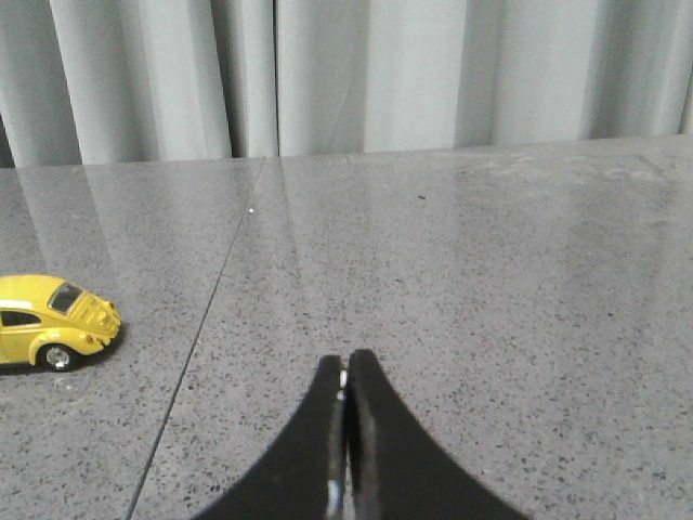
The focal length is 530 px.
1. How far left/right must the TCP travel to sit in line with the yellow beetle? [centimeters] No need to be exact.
Left 15 centimeters
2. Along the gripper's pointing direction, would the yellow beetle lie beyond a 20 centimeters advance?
No
